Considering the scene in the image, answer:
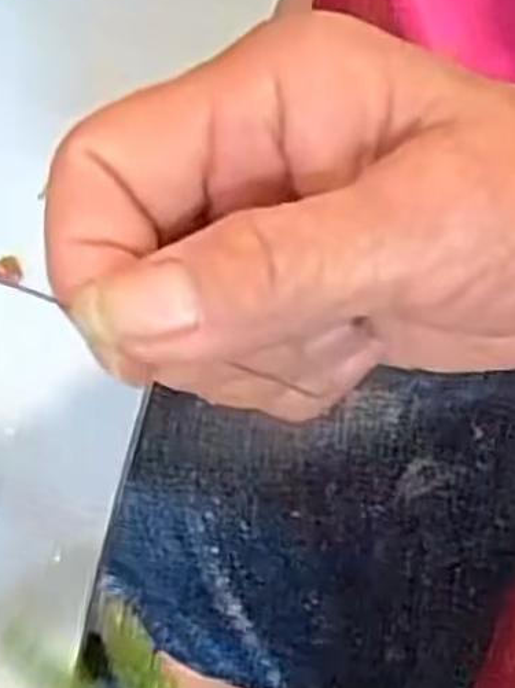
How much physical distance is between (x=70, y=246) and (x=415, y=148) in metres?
0.059

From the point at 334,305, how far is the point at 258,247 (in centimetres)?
1.5

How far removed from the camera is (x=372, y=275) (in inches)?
6.24

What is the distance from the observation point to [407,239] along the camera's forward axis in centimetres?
15.6

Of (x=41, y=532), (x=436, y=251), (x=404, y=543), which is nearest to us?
(x=436, y=251)

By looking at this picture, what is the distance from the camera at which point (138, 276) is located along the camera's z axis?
0.166 metres

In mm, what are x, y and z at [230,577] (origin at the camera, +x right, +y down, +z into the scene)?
(-12, 99, 414)

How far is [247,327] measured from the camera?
16.2cm

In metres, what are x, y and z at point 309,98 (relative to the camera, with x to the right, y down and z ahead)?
(0.009, -0.041, 0.169)

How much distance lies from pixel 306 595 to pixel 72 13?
0.786 feet

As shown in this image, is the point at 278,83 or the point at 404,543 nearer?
the point at 278,83

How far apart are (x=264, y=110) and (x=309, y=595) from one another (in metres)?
0.275

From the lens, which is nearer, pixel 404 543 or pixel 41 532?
pixel 41 532

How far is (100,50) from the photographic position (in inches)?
11.95

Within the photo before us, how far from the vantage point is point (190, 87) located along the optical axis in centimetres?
17.3

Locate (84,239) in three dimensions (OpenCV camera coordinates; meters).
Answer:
(-0.030, -0.018, 0.170)

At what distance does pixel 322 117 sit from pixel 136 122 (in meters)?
0.032

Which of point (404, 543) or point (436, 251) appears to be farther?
point (404, 543)

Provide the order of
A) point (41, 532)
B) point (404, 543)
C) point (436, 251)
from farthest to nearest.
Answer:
point (404, 543)
point (41, 532)
point (436, 251)

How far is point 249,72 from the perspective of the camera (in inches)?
6.68

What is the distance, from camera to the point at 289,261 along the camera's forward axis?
158 millimetres

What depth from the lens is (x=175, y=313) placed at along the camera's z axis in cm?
16.3

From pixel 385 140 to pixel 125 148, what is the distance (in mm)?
44
